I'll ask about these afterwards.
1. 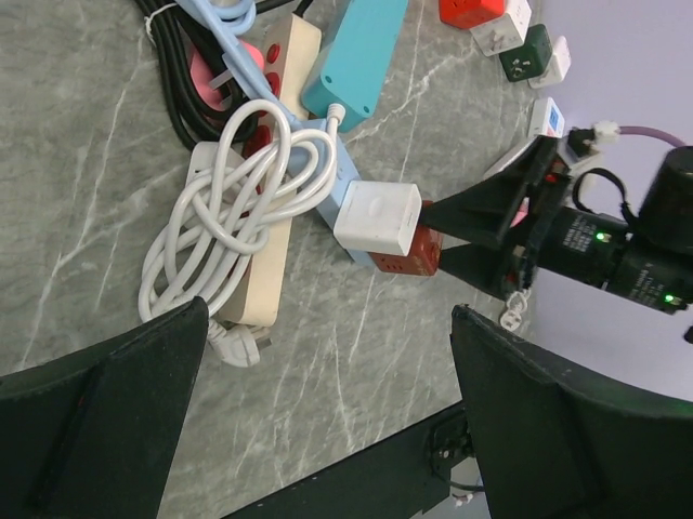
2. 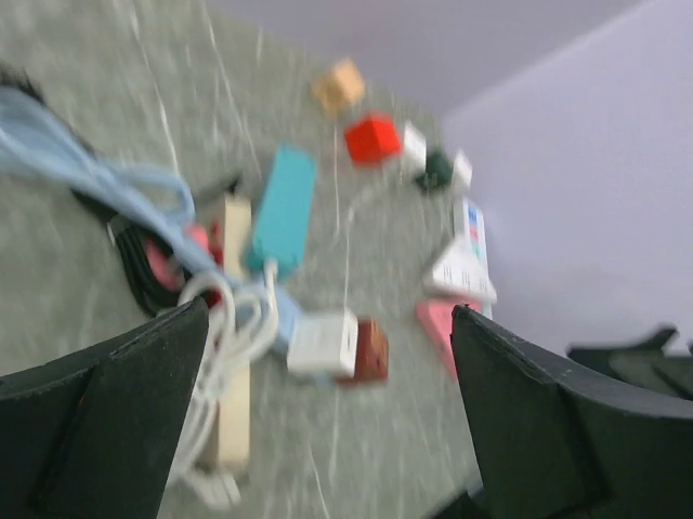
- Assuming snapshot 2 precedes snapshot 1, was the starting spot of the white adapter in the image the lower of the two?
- yes
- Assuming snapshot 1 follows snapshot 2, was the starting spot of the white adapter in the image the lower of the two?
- yes
